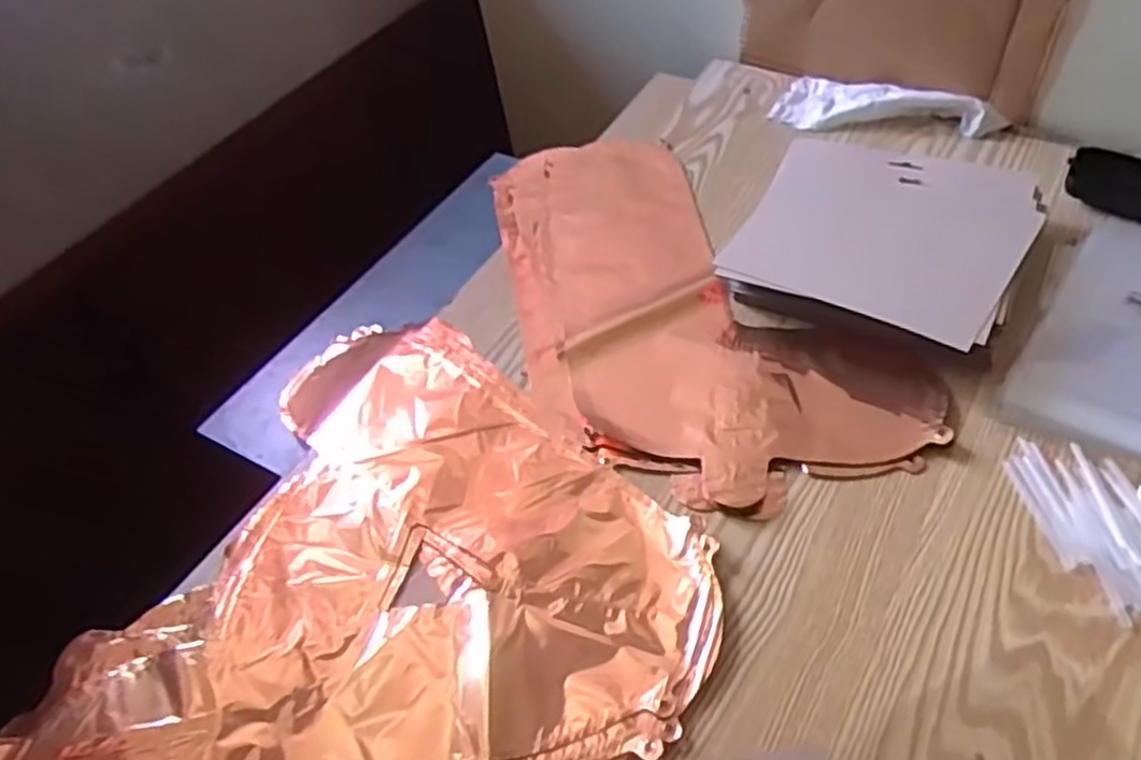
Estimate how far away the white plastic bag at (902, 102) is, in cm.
73.5
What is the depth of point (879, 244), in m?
0.592
